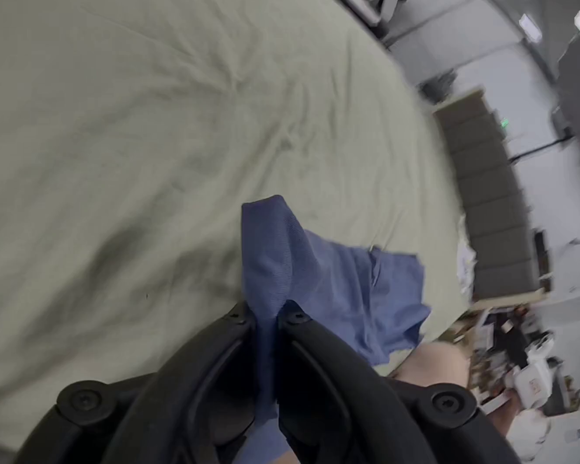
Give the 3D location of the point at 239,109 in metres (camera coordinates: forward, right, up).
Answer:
(0.243, -0.054, 0.132)

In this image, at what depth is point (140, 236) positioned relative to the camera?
0.540 ft

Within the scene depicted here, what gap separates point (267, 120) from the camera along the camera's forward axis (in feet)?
0.879

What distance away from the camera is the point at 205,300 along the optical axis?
0.193 m

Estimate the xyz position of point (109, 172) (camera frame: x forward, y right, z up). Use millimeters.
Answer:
(151, -137, 41)

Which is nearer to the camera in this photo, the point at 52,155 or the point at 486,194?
the point at 52,155

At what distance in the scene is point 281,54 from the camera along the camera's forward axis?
1.037 ft

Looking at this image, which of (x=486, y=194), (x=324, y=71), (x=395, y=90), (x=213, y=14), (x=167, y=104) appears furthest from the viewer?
(x=486, y=194)

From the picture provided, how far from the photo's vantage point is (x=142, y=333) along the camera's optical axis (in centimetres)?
15.6

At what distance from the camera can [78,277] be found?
13.0 cm

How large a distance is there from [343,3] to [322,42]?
2.260 m

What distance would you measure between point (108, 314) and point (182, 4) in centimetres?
36.1

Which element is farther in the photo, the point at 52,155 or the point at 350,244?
the point at 350,244

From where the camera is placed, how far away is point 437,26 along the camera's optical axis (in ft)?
6.981

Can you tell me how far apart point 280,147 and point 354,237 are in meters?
0.162

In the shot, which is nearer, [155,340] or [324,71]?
[155,340]

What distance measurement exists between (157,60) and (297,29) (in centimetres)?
33.0

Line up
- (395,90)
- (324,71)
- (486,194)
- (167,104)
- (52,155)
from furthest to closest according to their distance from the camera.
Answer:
(486,194) > (395,90) > (324,71) > (167,104) > (52,155)

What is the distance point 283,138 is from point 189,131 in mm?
119

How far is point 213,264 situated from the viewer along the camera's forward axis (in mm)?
203

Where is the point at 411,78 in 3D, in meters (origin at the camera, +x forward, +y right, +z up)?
(2.501, 1.588, 1.858)

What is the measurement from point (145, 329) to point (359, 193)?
0.334m

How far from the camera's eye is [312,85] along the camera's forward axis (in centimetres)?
35.3
